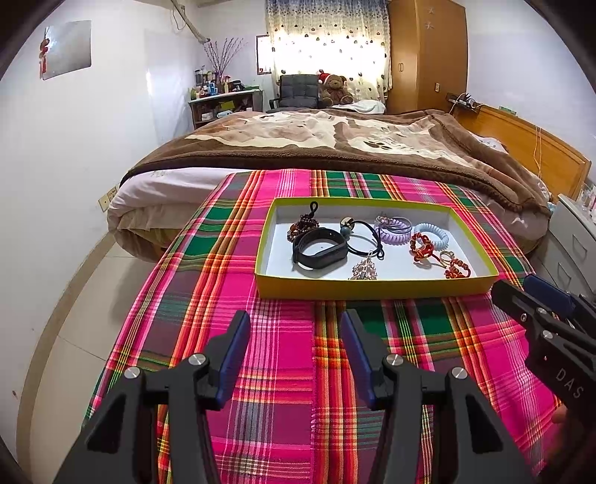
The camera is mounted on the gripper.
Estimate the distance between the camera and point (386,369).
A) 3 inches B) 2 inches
A

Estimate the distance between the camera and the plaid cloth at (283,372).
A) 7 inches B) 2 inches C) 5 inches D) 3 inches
A

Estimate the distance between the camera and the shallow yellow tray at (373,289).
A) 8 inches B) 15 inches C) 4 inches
A

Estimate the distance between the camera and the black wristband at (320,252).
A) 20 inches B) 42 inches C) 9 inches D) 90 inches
C

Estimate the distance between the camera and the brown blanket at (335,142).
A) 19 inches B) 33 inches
B

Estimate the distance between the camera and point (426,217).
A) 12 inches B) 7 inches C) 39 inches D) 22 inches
A

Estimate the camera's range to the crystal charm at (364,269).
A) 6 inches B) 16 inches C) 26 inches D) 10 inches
D

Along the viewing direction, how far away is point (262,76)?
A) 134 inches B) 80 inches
B

